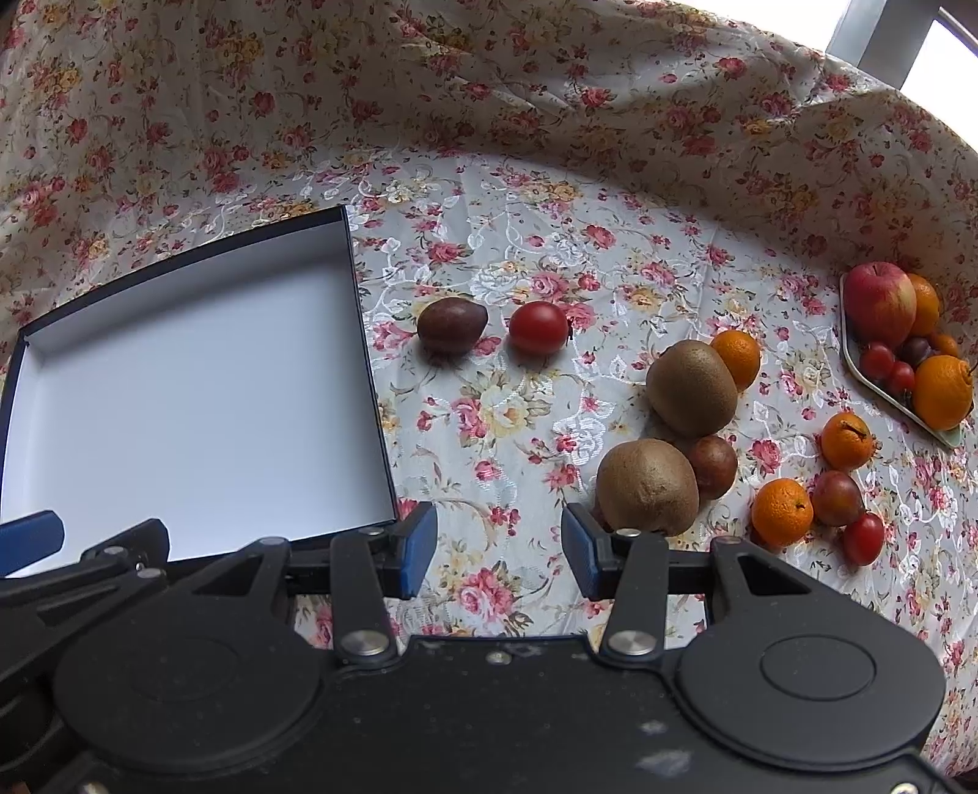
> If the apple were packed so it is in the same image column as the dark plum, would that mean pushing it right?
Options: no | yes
no
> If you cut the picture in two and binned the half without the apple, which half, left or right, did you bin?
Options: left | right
left
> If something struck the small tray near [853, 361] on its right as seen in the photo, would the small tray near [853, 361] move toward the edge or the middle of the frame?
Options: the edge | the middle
the middle
